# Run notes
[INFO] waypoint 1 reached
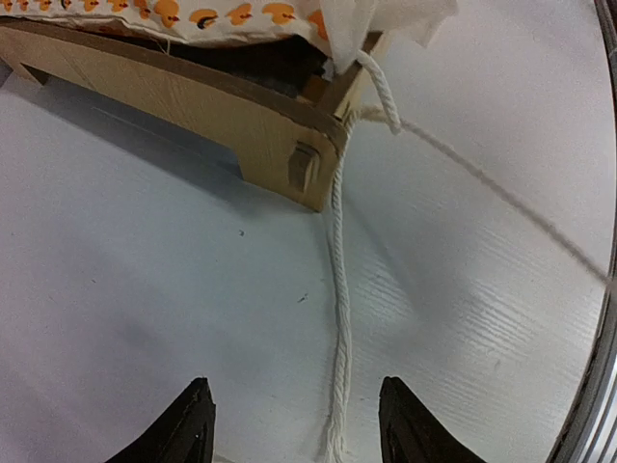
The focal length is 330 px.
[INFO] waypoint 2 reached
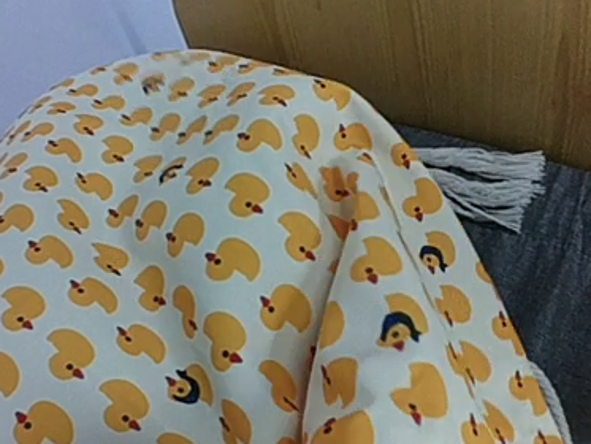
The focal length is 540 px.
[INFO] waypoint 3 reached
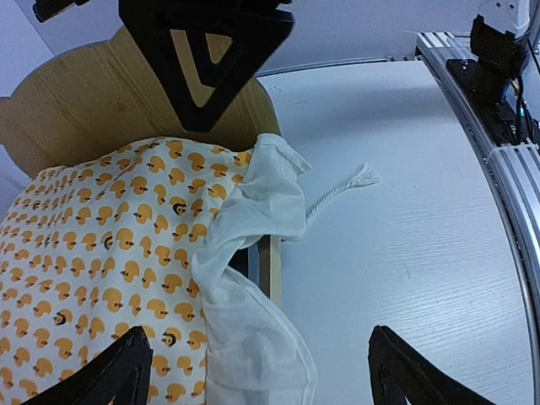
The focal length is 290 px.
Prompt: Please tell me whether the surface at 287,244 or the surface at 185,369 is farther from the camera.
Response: The surface at 287,244.

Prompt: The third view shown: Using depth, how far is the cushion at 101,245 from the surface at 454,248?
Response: 14.2 inches.

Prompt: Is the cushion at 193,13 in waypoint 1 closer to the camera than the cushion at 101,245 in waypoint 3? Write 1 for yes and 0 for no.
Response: 1

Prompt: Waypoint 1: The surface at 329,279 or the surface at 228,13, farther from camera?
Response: The surface at 329,279.

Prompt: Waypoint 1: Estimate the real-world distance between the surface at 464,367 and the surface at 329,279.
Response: 4.9 inches.

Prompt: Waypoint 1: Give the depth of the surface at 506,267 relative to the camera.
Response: 8.9 inches.

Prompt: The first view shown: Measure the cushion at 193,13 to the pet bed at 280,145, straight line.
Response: 3.4 inches.

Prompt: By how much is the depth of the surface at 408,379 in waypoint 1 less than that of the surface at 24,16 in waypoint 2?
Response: 4.7 inches.

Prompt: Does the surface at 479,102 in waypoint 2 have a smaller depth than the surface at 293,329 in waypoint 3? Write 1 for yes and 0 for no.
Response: 0

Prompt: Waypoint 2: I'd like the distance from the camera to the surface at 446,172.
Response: 11.4 inches.

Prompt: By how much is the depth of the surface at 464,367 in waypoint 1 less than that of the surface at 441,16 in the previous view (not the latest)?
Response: 1.8 inches.

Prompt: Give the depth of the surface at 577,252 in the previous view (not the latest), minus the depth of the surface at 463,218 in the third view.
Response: -2.0 inches.

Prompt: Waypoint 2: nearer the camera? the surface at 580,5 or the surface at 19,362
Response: The surface at 19,362.

